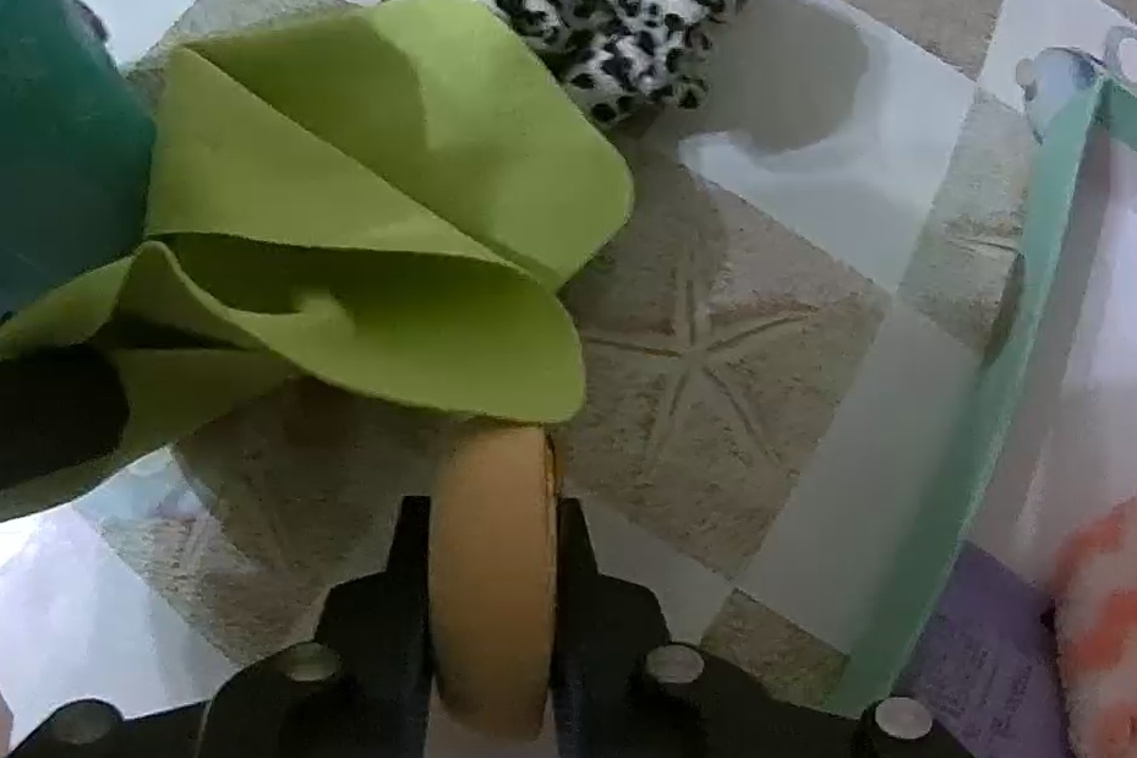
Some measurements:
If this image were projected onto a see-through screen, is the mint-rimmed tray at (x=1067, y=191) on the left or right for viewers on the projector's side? right
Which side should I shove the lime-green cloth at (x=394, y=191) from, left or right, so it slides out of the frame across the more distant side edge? left
